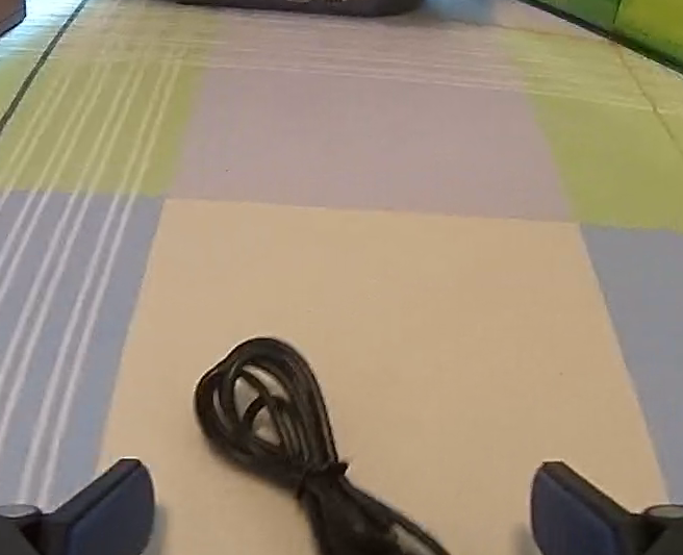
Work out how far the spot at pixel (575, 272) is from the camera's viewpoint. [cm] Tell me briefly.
Looking through the camera, the spot at pixel (575, 272) is about 25.3 cm away.
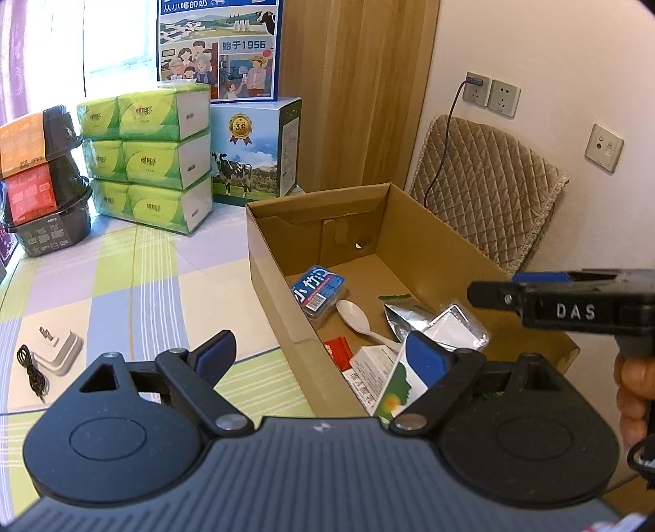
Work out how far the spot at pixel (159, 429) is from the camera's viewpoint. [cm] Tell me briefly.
Looking through the camera, the spot at pixel (159, 429) is about 5.2 cm away.
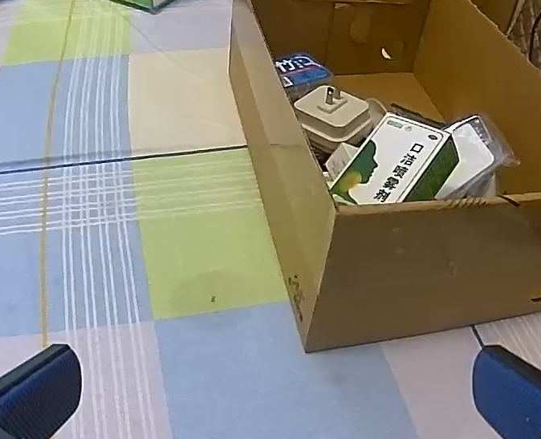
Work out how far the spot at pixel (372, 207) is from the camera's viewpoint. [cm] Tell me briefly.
Looking through the camera, the spot at pixel (372, 207) is about 30.5 cm away.
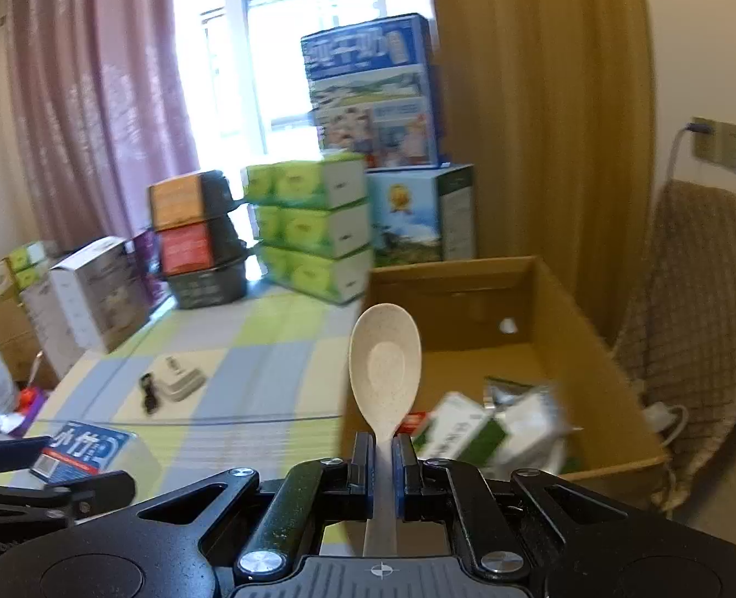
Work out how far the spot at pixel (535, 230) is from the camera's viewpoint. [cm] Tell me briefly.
Looking through the camera, the spot at pixel (535, 230) is about 84.5 cm away.
